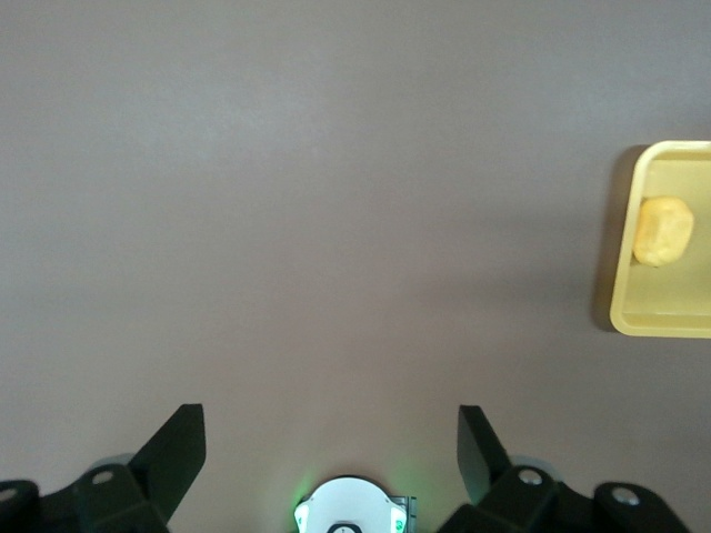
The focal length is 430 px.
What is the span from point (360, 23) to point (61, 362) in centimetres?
69.2

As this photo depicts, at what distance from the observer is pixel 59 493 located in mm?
105

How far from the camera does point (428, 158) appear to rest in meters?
0.579

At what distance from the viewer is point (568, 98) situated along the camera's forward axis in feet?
1.803

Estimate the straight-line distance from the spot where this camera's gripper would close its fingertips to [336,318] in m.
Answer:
0.481

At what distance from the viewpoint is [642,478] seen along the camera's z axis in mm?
673

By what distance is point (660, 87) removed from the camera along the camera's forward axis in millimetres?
539

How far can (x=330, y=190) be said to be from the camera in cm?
59.8

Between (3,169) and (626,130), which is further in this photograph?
(3,169)

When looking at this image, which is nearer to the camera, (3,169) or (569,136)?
(569,136)

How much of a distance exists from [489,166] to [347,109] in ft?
0.671

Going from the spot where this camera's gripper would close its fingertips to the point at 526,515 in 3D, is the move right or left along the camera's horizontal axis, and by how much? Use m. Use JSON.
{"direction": "right", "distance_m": 0.045}

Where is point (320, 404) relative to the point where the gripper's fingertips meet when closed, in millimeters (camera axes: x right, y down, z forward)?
(-51, 150, 519)

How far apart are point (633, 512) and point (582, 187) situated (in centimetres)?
56.8

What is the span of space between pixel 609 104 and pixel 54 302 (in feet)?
2.796

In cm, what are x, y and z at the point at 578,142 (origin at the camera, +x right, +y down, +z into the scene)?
(28.9, -16.9, 56.2)

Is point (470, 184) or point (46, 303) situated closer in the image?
point (470, 184)

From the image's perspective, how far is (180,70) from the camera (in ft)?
1.879

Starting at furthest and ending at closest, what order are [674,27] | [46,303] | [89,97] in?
[46,303] > [89,97] > [674,27]

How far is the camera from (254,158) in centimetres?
59.5

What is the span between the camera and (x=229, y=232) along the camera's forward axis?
62.4cm

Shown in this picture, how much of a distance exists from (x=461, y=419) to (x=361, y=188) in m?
0.480

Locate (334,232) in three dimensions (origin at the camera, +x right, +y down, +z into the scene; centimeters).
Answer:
(-3.4, -5.5, 61.3)

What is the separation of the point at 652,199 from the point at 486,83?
0.268 m

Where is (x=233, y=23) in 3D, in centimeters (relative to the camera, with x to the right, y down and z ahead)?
(-16.2, -32.1, 55.4)

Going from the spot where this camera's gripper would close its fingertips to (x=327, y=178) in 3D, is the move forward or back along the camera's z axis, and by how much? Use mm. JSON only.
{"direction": "forward", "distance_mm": 431}

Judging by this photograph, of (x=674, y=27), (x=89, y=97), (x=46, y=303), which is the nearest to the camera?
(x=674, y=27)
